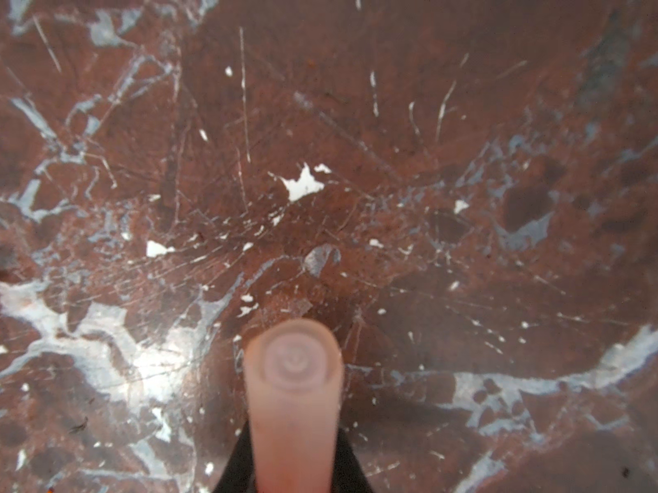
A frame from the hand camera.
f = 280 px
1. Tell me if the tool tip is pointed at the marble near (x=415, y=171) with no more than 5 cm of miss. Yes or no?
No.
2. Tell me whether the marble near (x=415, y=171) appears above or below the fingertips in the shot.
Above.
